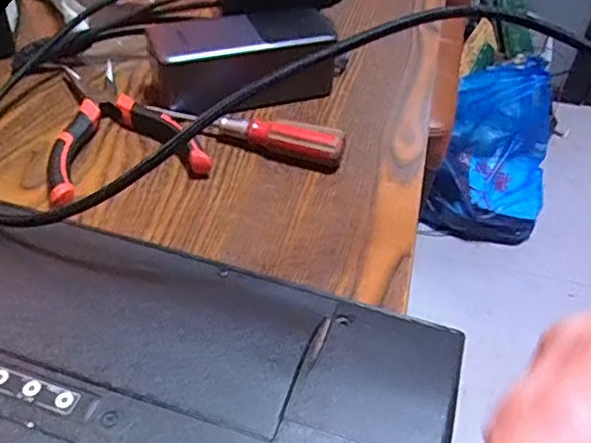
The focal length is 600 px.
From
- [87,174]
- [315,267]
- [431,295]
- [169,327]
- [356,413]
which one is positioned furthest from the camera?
[431,295]

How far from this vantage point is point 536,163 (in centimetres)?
131.8

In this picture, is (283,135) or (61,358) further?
(283,135)

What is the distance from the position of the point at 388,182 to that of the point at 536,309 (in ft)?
3.33

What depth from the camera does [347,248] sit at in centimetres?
34.8

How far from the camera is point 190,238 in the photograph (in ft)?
1.13

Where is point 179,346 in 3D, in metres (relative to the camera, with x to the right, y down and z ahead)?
(-0.047, 0.051, 0.246)

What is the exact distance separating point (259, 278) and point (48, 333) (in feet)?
0.35

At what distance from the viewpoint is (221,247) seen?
34.3 cm

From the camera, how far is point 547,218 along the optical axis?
4.950 feet

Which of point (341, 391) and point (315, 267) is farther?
point (315, 267)

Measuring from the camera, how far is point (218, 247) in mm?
342

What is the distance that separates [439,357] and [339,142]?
0.17 metres

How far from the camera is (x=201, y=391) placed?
23.0 cm

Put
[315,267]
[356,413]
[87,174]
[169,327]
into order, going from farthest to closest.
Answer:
[87,174]
[315,267]
[169,327]
[356,413]

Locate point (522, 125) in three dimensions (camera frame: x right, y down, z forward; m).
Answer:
(0.484, -0.205, 1.285)

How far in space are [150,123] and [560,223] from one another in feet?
4.41

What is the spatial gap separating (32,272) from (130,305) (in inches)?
2.02

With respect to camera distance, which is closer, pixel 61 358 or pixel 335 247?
pixel 61 358

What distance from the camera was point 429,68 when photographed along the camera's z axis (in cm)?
51.1

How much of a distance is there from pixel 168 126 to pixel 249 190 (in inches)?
2.92

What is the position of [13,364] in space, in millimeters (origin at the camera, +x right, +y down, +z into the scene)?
(-108, 55, 233)

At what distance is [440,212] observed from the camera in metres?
1.34
